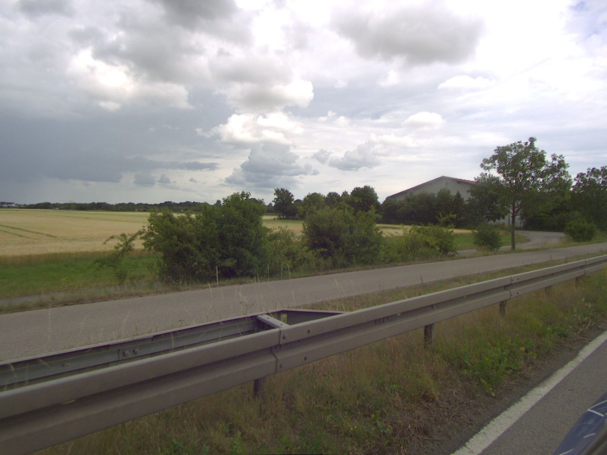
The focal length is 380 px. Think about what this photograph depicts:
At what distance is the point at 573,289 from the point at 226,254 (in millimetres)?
7740

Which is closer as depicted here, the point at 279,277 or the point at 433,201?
the point at 279,277

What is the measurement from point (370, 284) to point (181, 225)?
16.6ft

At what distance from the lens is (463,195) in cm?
6394

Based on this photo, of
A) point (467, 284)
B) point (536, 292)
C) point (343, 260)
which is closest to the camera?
point (536, 292)

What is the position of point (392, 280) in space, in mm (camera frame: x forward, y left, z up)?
(9654, -2255, -1299)

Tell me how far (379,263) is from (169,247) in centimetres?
782

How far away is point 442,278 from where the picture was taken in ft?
33.4

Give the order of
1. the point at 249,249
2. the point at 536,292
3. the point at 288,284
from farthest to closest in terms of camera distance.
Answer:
the point at 249,249, the point at 288,284, the point at 536,292

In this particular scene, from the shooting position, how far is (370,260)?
13995 mm

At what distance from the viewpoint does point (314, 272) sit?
445 inches

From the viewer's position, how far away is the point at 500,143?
78.4 feet

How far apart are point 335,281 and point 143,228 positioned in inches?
203

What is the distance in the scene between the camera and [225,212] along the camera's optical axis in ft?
34.9

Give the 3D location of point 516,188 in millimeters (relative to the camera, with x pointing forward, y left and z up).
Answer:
(22238, -12467, 2214)

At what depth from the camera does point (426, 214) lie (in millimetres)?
66580

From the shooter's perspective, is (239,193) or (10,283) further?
(10,283)

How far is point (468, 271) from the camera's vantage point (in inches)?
439

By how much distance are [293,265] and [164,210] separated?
3.84 meters

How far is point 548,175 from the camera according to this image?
22510mm

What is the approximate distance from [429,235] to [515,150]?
11.8 meters

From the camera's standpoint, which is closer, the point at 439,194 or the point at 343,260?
the point at 343,260

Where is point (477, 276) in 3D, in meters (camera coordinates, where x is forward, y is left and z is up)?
(10.67, -4.87, -1.32)
